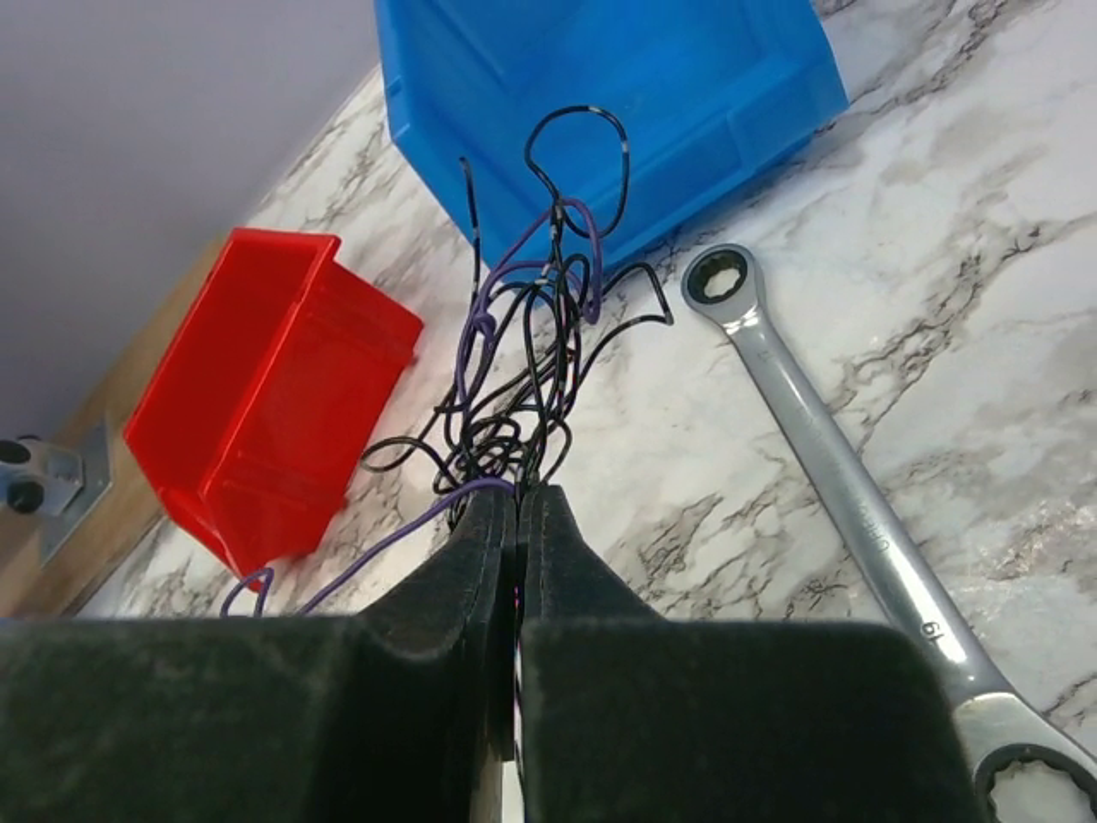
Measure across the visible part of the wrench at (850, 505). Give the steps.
True size ≈ 20.1 cm
Edges: (688, 267), (1025, 762)
Size in the image = sqrt((1025 - 688)^2 + (762 - 267)^2) = 599 px
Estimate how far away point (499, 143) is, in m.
0.346
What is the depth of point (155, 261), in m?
0.604
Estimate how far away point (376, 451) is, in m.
0.375
